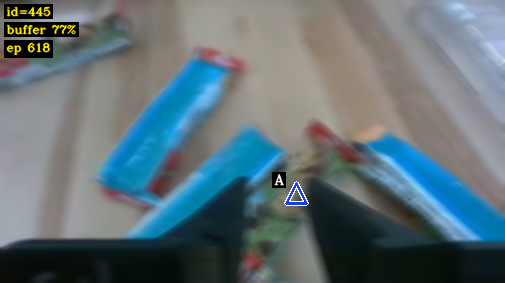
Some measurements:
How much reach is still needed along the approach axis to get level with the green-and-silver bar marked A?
0.022 m
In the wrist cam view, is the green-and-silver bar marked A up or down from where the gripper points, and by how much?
Down: 0.016 m
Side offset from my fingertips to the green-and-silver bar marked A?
Right: 0.012 m
